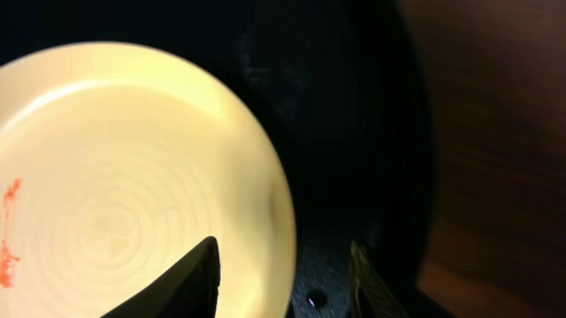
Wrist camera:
Operator: Tell me the distance from the camera to the tray floor at 336,132.
Robot: ~5.9 inches
Operator: Between the plate at 133,177 and the tray floor at 336,132, what's the distance?
Robot: ~4.2 inches
Operator: Calculate the distance from the point at 300,265 to the point at 19,148.
Robot: ~6.3 inches
Operator: 2 inches — is the plate at 133,177 closer than that to the camera?
Robot: no
Operator: Find the depth of the point at 560,105.
Robot: ~6.1 inches
